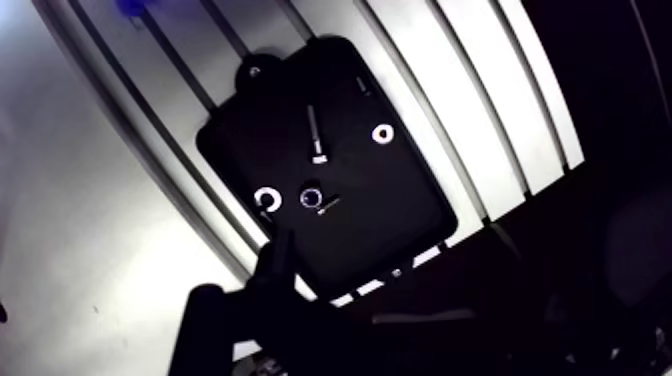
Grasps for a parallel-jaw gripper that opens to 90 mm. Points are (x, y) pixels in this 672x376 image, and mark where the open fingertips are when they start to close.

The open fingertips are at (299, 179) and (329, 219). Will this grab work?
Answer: Yes

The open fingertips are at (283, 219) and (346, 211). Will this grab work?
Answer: No

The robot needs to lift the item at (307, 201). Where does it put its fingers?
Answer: [[284, 203], [347, 188]]

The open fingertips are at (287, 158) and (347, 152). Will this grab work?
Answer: Yes

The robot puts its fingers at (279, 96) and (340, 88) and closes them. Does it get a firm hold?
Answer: No

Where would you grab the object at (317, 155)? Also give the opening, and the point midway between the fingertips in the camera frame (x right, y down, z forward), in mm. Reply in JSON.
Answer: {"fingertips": [[297, 147], [337, 149]], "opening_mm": 33, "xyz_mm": [-3, -36, 312]}

